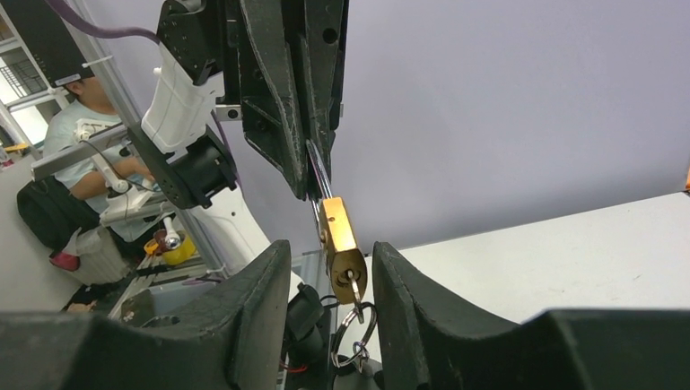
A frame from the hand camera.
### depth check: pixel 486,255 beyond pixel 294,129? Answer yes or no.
Yes

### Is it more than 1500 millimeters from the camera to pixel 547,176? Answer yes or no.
No

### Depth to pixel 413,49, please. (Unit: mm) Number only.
692

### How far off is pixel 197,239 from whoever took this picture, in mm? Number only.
891

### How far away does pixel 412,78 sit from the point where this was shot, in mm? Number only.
717

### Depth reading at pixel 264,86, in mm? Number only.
219

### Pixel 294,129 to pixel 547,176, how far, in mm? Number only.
772

